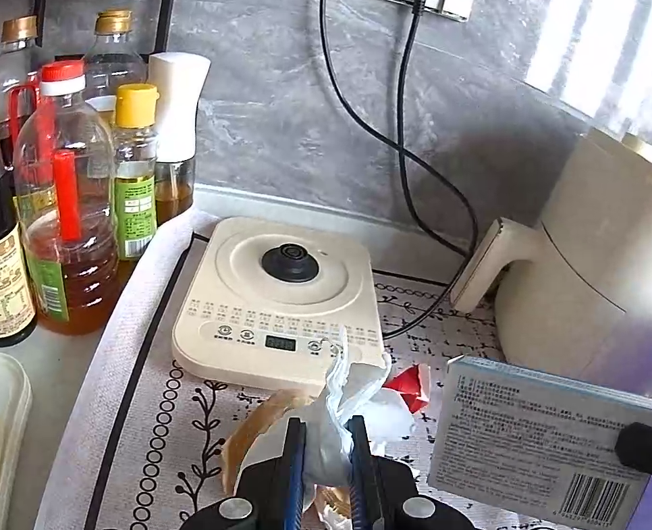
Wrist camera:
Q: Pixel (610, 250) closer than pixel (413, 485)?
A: no
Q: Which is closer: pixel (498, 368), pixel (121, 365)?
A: pixel (498, 368)
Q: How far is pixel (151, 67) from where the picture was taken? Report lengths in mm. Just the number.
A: 319
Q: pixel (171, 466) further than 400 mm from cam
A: no
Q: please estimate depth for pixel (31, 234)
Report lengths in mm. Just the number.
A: 252
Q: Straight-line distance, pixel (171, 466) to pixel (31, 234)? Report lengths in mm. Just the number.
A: 197
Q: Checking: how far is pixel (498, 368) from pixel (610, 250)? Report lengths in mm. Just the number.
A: 221
